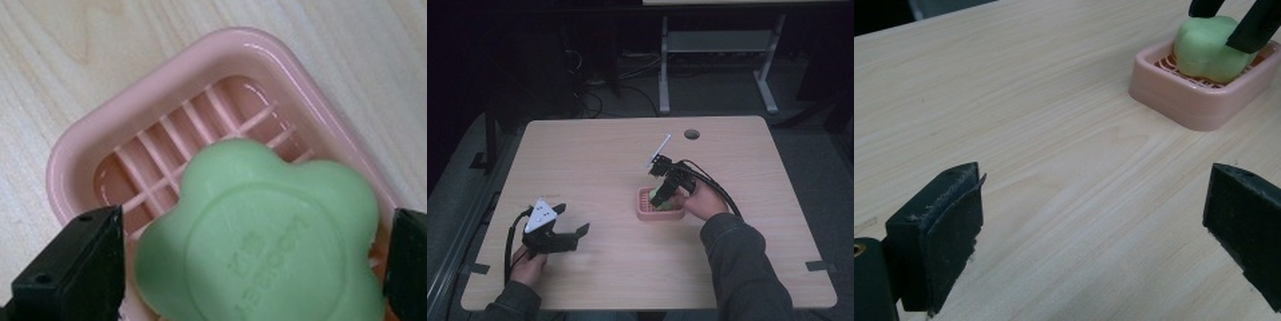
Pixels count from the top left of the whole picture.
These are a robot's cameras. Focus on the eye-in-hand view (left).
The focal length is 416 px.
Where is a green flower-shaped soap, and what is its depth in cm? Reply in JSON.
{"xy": [260, 268], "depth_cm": 9.8}
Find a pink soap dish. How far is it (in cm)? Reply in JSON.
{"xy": [98, 165], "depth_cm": 12.9}
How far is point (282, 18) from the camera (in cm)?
15.5
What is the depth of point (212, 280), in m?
0.099
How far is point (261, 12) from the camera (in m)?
0.155
